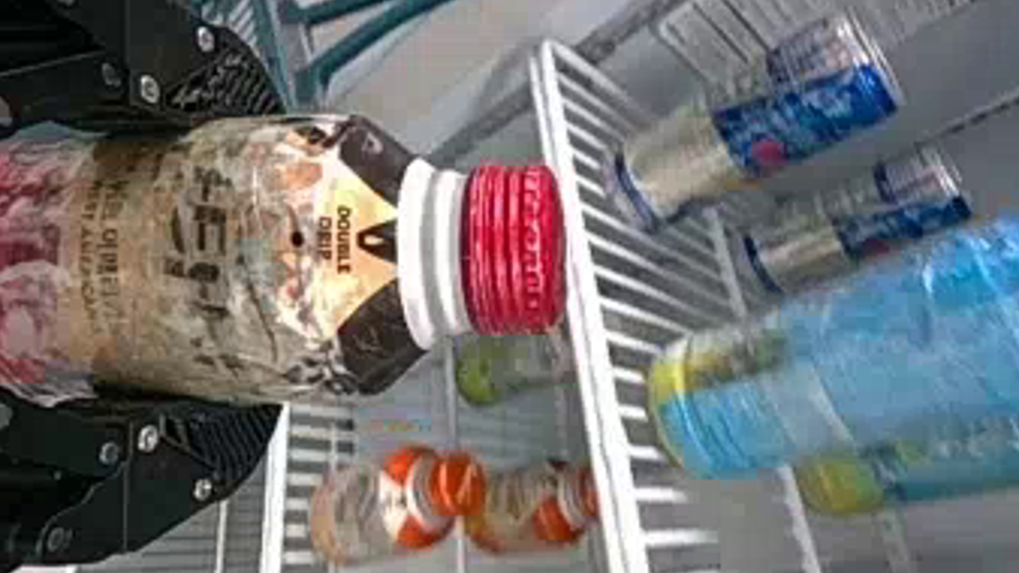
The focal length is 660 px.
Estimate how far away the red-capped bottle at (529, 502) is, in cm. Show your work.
Actual span: about 6.1 cm
Edge pixels: (527, 470), (534, 551)
Span in pixels = sqrt((534 - 527)^2 + (551 - 470)^2) = 81 px
Distance from the camera = focal length * actual span / span in pixels = 660 * 6.1 / 81 = 49.7 cm
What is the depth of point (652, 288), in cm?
35.0
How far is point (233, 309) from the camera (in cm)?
12.1
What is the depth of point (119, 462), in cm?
11.2
